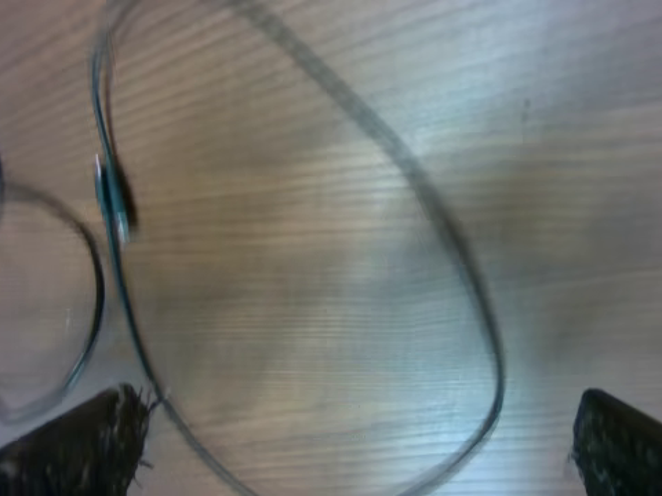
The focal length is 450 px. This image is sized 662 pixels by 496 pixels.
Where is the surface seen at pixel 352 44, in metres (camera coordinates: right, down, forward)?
(0.012, -0.107, 0.234)

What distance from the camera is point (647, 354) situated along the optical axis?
224 millimetres

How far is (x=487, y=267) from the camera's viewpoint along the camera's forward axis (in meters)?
0.241

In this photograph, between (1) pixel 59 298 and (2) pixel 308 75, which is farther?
(1) pixel 59 298

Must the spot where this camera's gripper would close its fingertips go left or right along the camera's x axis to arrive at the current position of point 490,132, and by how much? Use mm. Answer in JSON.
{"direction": "right", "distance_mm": 74}

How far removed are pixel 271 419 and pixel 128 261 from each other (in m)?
0.148

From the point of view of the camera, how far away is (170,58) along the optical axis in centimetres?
27.1

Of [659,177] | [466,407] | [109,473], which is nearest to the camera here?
[109,473]

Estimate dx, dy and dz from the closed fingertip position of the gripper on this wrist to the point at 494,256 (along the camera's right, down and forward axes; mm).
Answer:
(82, -29, 143)

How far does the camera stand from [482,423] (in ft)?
0.872

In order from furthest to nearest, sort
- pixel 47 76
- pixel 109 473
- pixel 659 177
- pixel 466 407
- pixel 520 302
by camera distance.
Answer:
pixel 47 76
pixel 466 407
pixel 520 302
pixel 659 177
pixel 109 473

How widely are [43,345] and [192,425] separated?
0.455ft

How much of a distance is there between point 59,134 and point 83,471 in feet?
0.963

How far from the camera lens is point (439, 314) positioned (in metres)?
0.257

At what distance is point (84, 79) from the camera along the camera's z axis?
0.962 ft

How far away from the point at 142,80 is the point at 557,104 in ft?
0.781

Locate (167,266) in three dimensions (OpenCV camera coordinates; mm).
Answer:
(-109, 12, 311)

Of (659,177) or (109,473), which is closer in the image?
(109,473)

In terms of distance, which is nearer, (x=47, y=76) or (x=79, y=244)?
(x=47, y=76)

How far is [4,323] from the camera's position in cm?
37.8

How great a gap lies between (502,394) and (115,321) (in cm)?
27.3

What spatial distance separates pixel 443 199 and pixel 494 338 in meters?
0.086

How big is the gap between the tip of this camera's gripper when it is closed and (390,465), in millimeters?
231

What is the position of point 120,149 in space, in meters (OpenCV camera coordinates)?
(-0.135, -0.064, 0.298)

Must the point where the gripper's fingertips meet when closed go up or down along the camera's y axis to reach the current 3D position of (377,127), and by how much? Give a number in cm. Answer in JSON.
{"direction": "up", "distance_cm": 10.0}

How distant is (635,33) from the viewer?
19.1 cm

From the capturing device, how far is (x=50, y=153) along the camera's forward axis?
1.043ft
